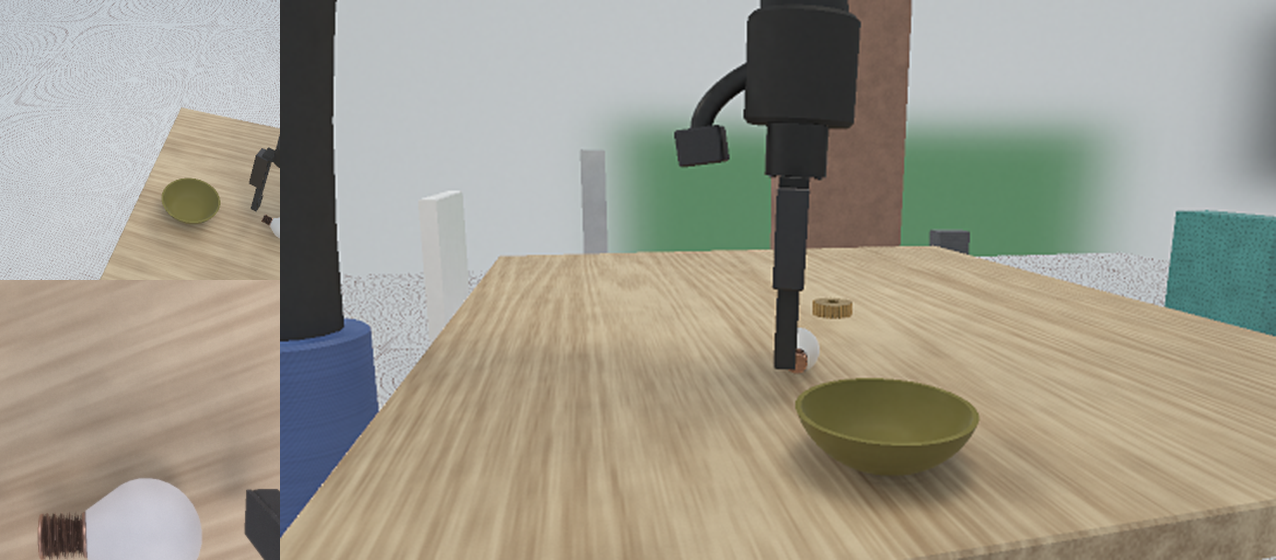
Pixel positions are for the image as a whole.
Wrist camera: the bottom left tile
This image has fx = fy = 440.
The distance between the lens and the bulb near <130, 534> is 4.8 inches.
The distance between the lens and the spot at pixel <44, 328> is 5.3 inches.
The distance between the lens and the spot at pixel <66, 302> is 5.3 inches.
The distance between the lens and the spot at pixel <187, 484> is 6.0 inches.
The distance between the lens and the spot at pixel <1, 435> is 5.5 inches.
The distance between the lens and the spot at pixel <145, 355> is 5.5 inches.
